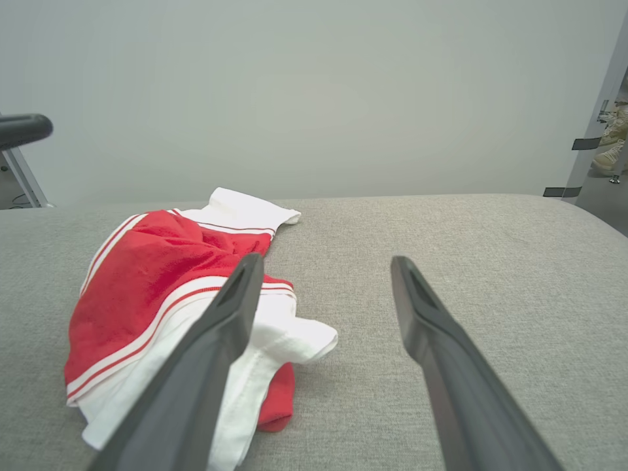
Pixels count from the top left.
how much farther is pixel (x=308, y=102) compared to pixel (x=326, y=289)
Roughly is fine.
Answer: about 30 cm
Find the distance between pixel (x=178, y=55) and pixel (x=206, y=110). Roughly is fine.
Answer: about 10 cm
I'm checking: pixel (x=391, y=204) further than 60 cm from the camera? Yes or no?
Answer: no
Camera distance of pixel (x=178, y=55)? Roughly is fine.
Answer: about 57 cm
Please report the distance between the lens and pixel (x=206, y=110). Roughly is fine.
Answer: about 62 cm
